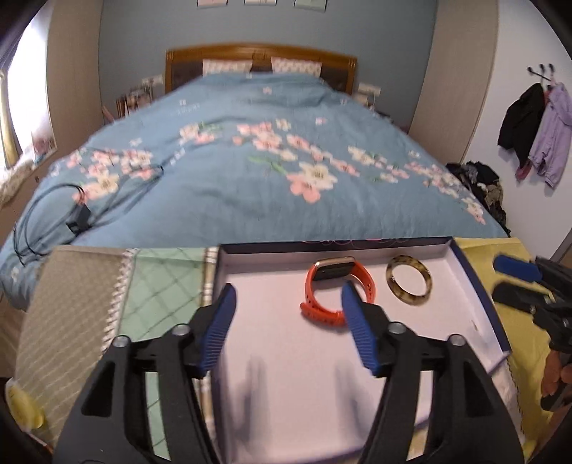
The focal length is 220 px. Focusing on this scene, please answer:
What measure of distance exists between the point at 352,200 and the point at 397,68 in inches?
89.66

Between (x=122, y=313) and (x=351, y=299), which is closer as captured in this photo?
(x=351, y=299)

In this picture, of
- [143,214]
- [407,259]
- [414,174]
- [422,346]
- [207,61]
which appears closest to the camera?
[422,346]

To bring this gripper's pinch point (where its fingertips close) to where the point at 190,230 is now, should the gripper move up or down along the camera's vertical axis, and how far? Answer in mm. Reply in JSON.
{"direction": "up", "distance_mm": 34}

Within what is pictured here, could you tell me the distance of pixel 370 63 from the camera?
5.345ft

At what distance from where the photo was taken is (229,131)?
1.858ft

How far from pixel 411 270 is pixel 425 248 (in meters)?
0.037

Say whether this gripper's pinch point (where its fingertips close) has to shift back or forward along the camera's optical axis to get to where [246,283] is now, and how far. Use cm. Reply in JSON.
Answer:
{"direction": "forward", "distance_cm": 7.0}

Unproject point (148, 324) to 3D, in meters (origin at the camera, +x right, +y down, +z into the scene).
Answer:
(-0.123, 0.084, 0.153)

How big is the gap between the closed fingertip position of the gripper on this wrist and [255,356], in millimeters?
73

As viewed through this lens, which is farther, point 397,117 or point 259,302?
point 397,117

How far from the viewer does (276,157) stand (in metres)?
0.489

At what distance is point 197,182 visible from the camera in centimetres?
39.1

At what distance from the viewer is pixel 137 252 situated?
0.665ft

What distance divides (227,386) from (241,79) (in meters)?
1.827

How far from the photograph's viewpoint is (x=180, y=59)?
1388 millimetres

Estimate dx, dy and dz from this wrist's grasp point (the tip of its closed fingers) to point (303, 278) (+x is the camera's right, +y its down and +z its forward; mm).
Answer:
(15, 13, 80)

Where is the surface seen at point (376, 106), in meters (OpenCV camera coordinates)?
(0.958, -1.345, 1.976)

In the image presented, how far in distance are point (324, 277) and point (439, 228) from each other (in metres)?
0.410

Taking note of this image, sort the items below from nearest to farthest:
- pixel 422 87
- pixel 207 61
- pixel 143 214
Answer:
pixel 143 214, pixel 207 61, pixel 422 87

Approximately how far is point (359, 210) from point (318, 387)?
0.353 meters

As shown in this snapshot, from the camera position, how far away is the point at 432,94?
163.2 cm

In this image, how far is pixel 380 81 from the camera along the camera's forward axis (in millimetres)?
1769

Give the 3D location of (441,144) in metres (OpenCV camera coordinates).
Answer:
(1.530, -0.859, 1.680)

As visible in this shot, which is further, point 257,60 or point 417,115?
point 417,115

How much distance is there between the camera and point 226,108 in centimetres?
75.9

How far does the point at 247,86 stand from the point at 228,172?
1.314 metres
